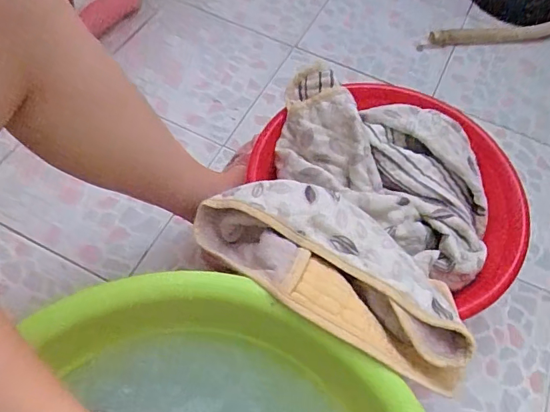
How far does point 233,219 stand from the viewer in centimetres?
54.4

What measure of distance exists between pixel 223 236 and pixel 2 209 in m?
0.372

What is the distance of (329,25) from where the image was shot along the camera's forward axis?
0.969 meters

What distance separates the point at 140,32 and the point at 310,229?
0.612 metres

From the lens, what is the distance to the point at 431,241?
59.2 centimetres

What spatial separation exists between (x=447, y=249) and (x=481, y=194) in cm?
10.9

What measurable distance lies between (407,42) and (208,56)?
0.400m

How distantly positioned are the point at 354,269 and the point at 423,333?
0.091m

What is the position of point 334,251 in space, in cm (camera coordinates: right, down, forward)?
(6.5, 5.0, 50.5)

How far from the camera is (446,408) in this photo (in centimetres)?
60.6

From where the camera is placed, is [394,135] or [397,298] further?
[394,135]

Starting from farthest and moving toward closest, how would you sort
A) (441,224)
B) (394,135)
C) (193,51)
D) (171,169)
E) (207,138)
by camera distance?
(193,51)
(207,138)
(394,135)
(441,224)
(171,169)

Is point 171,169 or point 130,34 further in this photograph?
point 130,34

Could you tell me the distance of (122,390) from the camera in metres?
0.478

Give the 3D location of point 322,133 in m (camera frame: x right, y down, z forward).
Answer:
(0.064, -0.100, 0.628)

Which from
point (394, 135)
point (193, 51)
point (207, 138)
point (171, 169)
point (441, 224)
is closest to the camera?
point (171, 169)

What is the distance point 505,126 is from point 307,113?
39.1 centimetres

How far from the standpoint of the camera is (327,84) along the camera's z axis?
2.138 ft

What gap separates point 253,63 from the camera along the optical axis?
0.883 meters

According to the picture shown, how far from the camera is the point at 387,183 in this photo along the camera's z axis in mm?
646

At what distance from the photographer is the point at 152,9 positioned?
0.912 m

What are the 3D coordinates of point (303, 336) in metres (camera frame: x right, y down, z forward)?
(0.028, 0.130, 0.462)

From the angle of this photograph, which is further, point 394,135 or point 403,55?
point 403,55
